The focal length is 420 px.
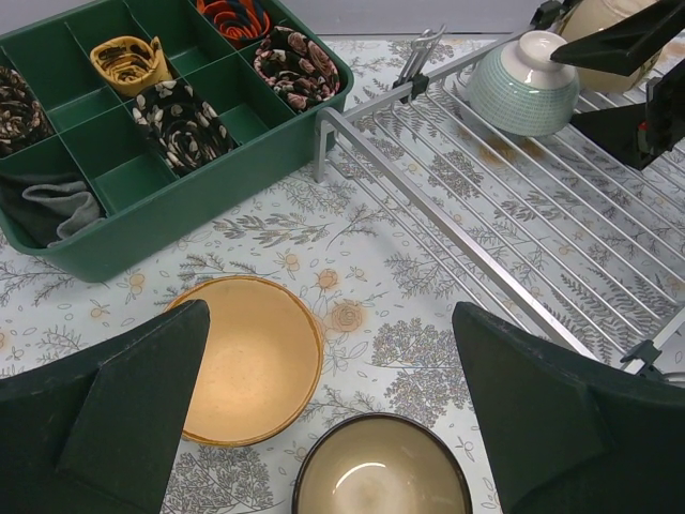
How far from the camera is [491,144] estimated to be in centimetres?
45.8

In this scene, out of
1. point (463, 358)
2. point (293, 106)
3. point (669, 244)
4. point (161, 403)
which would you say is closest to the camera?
point (161, 403)

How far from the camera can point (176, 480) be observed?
309 mm

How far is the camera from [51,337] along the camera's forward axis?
0.348 m

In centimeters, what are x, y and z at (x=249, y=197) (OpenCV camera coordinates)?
(-8.3, -6.2, 41.3)

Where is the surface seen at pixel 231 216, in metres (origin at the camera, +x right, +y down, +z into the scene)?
(-0.098, -0.042, 0.404)

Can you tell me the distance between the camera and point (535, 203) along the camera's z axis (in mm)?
428

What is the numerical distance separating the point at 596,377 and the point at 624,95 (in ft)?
1.802

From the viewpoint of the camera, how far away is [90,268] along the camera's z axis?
0.331 m

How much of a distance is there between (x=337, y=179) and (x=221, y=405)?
0.253 m

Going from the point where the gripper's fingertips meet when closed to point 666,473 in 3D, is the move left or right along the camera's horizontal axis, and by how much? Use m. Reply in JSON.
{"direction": "right", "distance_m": 0.048}

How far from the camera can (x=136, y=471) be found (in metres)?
0.098

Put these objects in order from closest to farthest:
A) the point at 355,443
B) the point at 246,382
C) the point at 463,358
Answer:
the point at 463,358, the point at 246,382, the point at 355,443

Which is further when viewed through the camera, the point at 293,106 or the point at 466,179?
the point at 466,179

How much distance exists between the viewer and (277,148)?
359 millimetres

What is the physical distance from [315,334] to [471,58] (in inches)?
13.13

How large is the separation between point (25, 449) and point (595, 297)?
0.434 metres

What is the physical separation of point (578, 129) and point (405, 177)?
237 mm

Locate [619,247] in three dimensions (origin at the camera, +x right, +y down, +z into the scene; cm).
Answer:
(28.2, -1.3, 41.1)

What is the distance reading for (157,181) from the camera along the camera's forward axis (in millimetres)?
400

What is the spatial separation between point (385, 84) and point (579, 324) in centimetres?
32.8

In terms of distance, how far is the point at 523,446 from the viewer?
9.6 cm

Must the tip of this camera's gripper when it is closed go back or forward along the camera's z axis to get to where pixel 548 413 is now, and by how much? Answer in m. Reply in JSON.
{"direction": "back", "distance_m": 0.064}

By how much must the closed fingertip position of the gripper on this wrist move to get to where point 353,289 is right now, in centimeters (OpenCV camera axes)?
(1.9, 0.8, 23.0)

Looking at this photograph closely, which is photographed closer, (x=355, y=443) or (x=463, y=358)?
(x=463, y=358)

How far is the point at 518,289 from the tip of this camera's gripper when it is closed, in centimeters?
16.4

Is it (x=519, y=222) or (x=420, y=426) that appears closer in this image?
(x=420, y=426)
